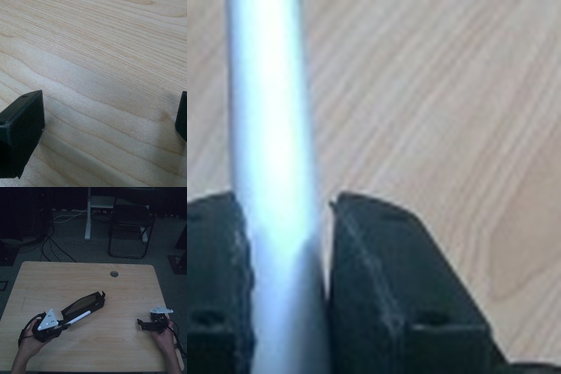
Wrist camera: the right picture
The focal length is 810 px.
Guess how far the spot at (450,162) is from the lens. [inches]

11.5 in.

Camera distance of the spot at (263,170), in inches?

4.8 in.

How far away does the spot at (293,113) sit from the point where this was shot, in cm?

13.3 cm.

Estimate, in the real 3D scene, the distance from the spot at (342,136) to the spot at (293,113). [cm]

16.5 cm.

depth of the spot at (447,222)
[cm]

27.6 cm.

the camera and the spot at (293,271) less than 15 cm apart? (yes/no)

Yes.

